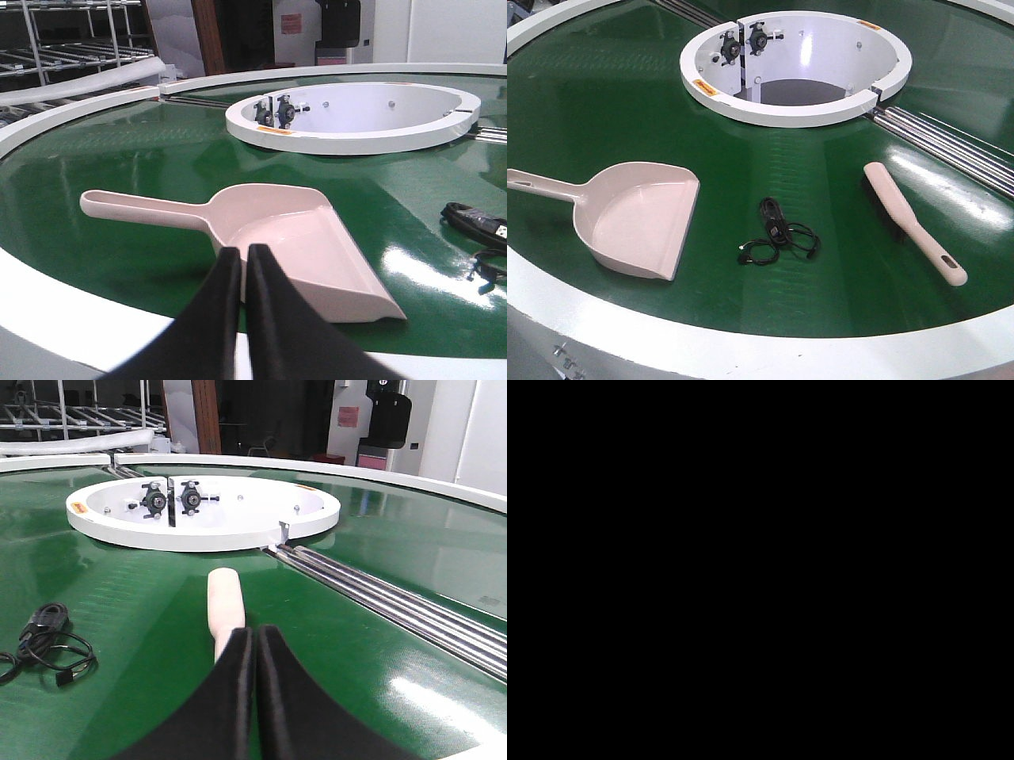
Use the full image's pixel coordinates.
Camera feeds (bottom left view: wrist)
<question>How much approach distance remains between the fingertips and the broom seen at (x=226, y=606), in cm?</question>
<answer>26.0 centimeters</answer>
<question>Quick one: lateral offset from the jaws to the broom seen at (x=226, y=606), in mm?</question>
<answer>Left: 26 millimeters</answer>
